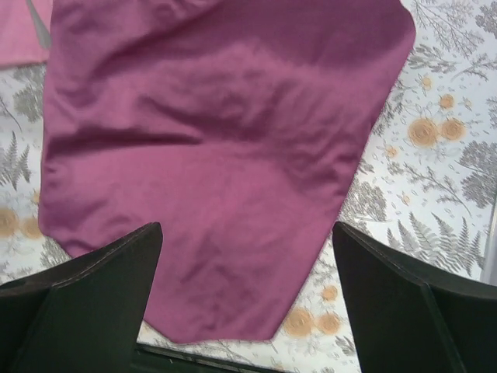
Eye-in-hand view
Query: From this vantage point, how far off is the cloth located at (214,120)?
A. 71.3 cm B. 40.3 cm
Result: B
